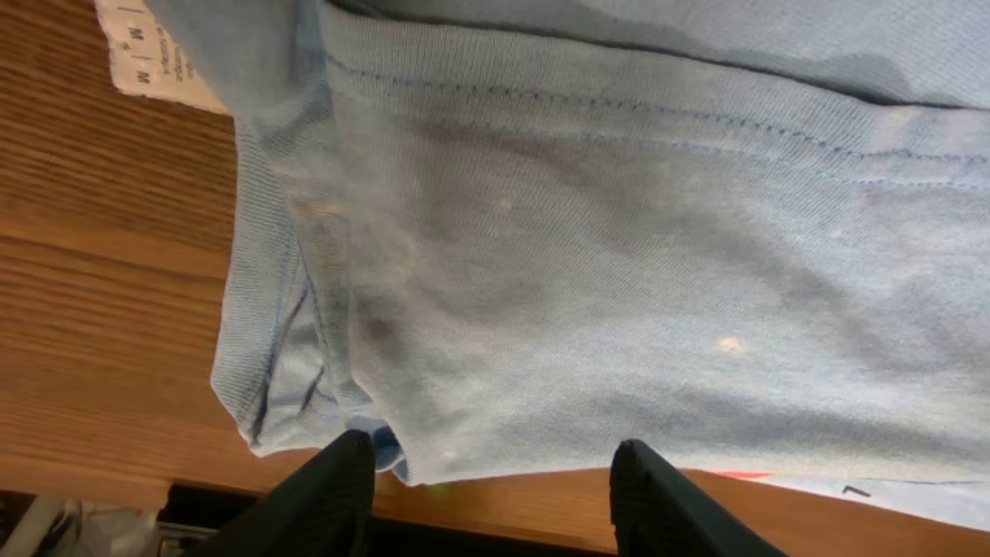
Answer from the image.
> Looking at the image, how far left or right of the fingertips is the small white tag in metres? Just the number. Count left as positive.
+0.071
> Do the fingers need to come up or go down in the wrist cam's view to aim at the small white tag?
up
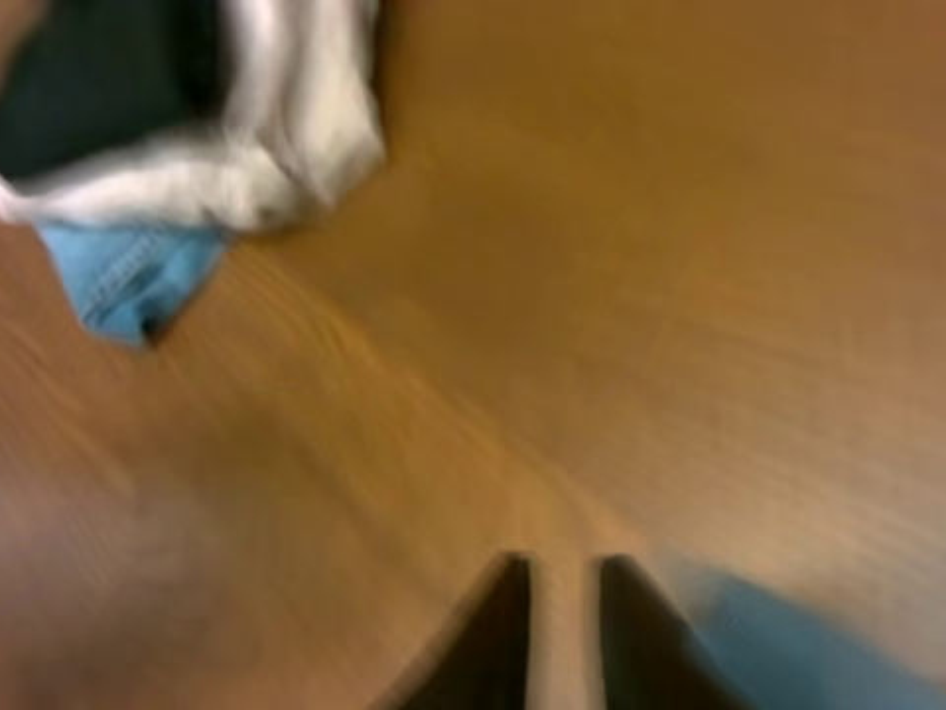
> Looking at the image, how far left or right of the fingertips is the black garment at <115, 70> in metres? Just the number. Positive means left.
+0.272
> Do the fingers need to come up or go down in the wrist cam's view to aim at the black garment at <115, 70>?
up
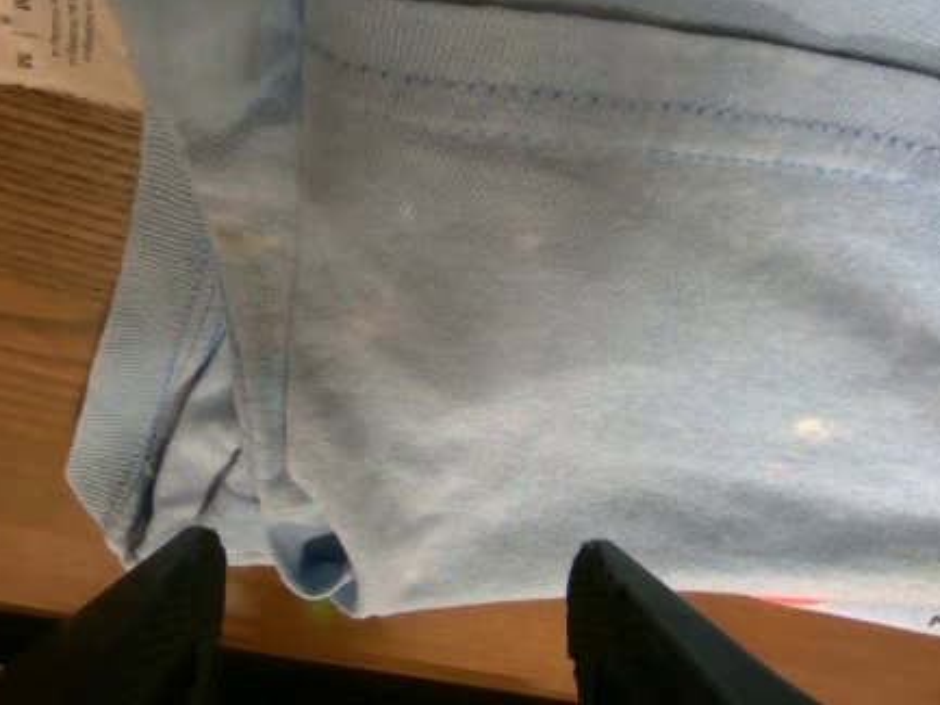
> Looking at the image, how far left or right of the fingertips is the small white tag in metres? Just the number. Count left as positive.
+0.051
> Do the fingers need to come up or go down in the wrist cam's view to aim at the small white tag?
up
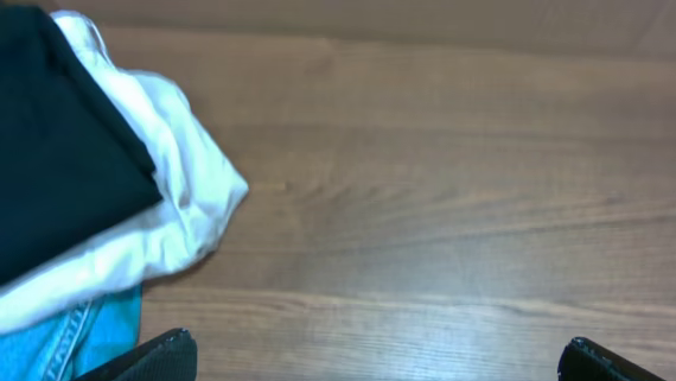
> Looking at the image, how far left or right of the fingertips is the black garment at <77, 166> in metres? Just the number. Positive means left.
+0.222
